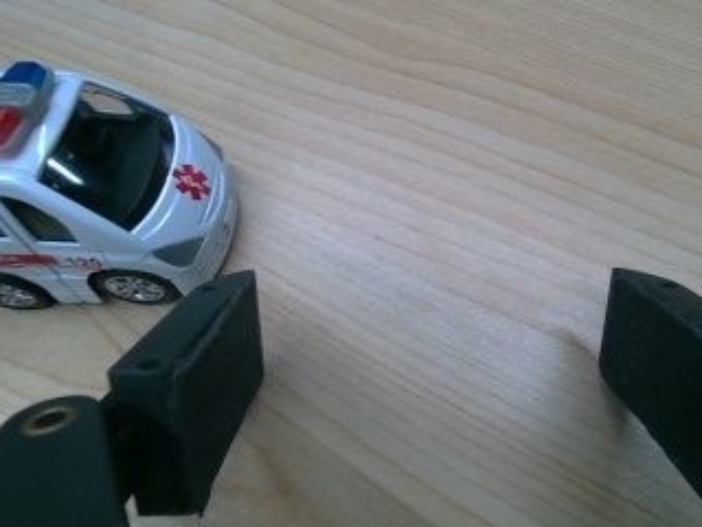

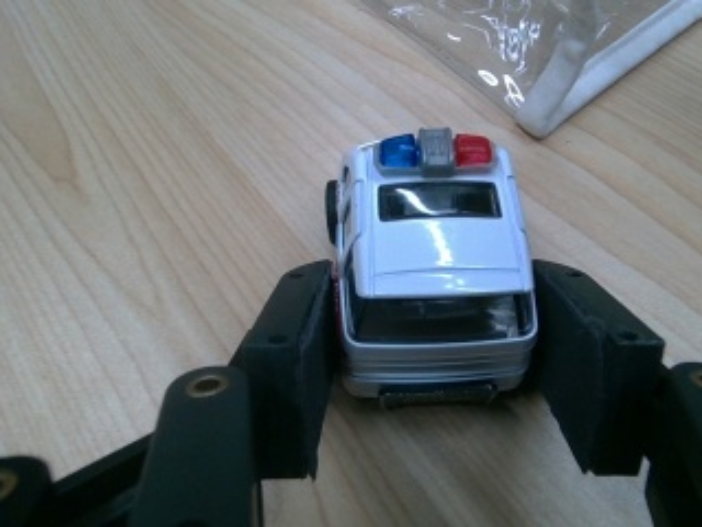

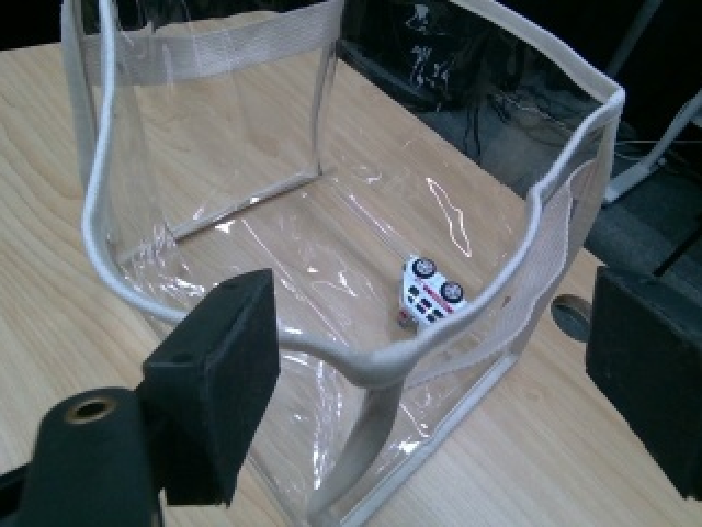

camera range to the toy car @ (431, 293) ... 0.342 m.
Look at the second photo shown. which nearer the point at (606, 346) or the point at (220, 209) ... The point at (606, 346).
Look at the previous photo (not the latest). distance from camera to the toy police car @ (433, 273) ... 0.077 m.
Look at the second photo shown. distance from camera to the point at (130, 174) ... 0.141 m.
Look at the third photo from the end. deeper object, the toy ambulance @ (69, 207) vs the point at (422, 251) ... The point at (422, 251).
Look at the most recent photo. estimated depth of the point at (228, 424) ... 0.074 m.
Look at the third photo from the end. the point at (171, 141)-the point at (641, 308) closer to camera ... The point at (641, 308).
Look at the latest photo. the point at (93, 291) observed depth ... 0.339 m.
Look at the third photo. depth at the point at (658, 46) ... 1.644 m.
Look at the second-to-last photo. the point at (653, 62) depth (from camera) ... 0.153 m.
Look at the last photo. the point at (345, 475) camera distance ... 0.150 m.
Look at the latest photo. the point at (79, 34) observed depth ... 0.212 m.
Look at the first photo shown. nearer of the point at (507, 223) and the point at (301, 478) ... The point at (301, 478).
